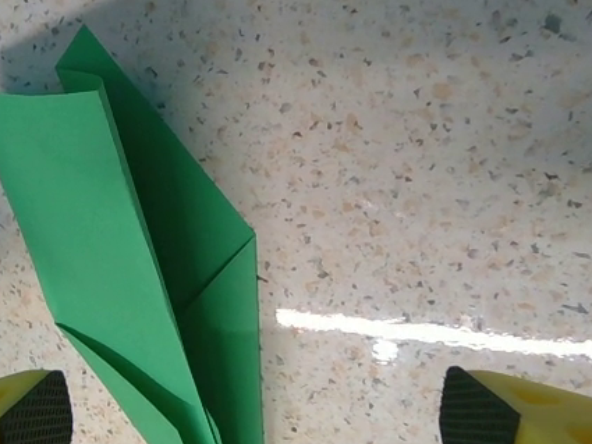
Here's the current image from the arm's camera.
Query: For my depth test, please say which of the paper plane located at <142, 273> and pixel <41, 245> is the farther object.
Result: pixel <41, 245>
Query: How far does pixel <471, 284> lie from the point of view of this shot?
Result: roughly 14.9 centimeters
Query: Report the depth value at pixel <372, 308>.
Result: roughly 16.2 centimeters
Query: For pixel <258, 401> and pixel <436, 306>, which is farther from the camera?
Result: pixel <258, 401>
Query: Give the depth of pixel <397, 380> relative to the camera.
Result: roughly 16.7 centimeters
